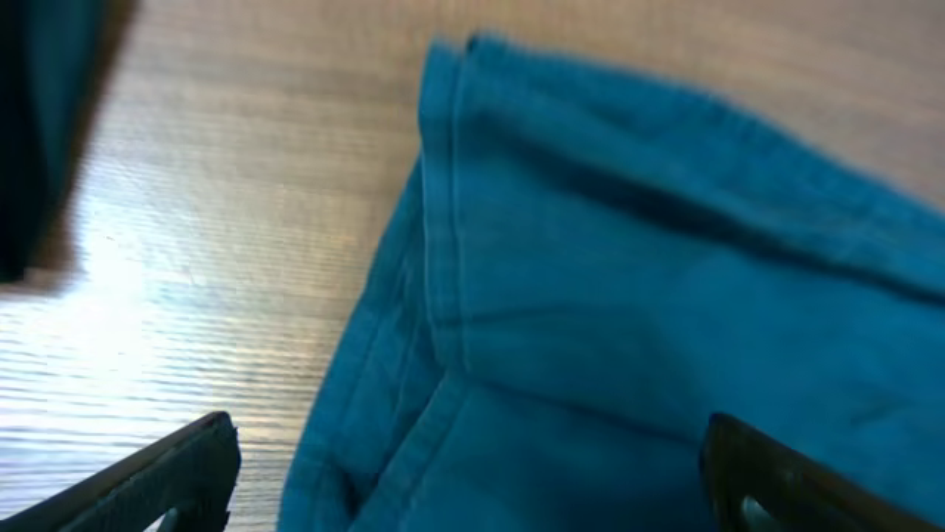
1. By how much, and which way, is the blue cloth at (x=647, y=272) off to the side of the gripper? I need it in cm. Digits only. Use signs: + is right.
7.4
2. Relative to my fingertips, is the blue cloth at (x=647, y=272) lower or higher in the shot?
higher
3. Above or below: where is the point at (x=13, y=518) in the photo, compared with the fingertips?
below
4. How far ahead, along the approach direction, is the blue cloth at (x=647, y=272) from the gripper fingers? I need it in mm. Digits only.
110
